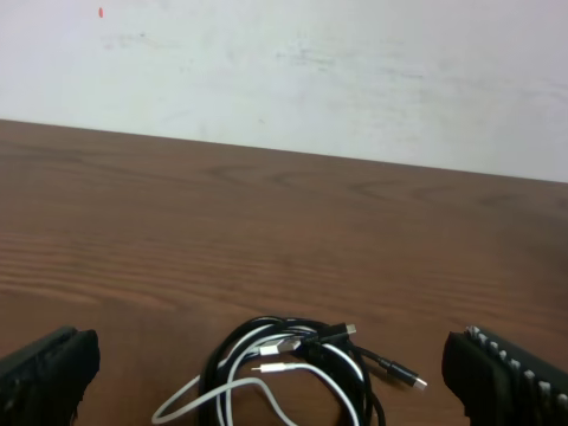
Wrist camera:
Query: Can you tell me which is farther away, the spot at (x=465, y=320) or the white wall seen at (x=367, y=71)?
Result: the white wall seen at (x=367, y=71)
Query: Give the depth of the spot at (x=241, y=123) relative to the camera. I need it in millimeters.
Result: around 570 millimeters
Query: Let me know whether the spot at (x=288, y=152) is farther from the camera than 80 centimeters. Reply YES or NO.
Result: NO
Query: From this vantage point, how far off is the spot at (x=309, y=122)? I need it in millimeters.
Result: around 578 millimeters
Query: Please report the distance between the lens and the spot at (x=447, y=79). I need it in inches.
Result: around 22.2 inches
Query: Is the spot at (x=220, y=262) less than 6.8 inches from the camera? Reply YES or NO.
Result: NO
